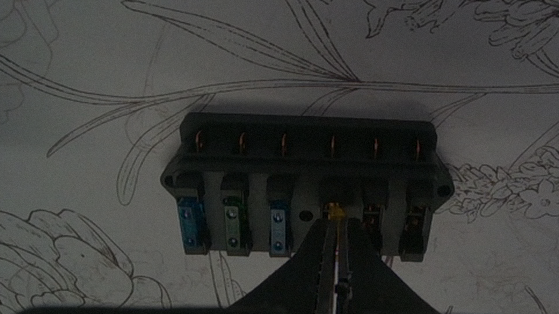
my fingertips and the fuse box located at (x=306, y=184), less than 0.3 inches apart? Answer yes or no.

No.

